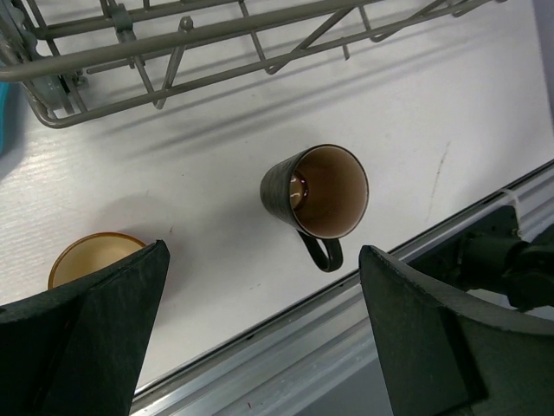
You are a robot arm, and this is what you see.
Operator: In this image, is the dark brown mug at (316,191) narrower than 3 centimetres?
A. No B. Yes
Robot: A.
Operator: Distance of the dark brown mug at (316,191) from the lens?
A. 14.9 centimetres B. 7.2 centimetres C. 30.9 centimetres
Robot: C.
